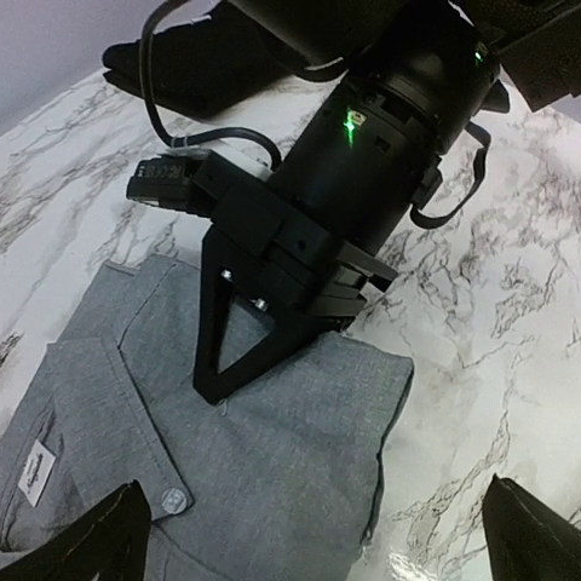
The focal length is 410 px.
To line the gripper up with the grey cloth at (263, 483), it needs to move 2.4cm left.
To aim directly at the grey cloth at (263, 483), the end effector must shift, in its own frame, down.
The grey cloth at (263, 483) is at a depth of 17.3cm.
